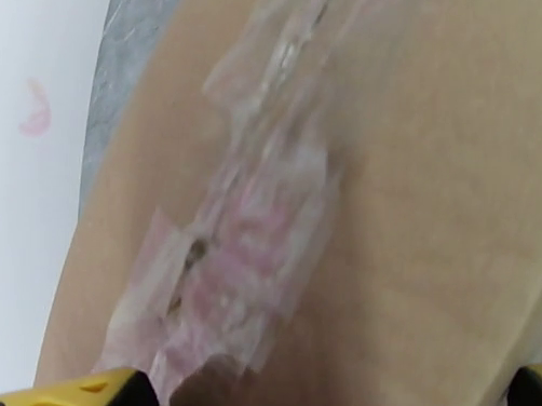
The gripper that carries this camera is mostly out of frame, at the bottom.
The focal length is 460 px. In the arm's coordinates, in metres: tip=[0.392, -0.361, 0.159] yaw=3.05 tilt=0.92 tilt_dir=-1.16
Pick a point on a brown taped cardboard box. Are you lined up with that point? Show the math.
Brown taped cardboard box: pixel (432, 159)
Where the gripper would land, going straight down: (345, 394)
Gap right in the picture ≈ 0.025 m
Gap up in the picture ≈ 0.046 m
Picture right, in the arm's axes = (cos(yaw), sin(yaw)) = (cos(3.05), sin(3.05)) = (-0.996, 0.091)
Picture up, in the arm's axes = (-sin(yaw), cos(yaw)) = (-0.091, -0.996)
Move = gap right × picture right + gap up × picture up = 0.025 × (-0.996, 0.091) + 0.046 × (-0.091, -0.996) = (-0.029, -0.044) m
New position = tip + move = (0.392, -0.361) + (-0.029, -0.044) = (0.363, -0.405) m
Distance to move = √((-0.029)² + (-0.044)²) = 0.053 m
Lined up (within 0.02 m)? 0.053 ≥ 0.02, so no
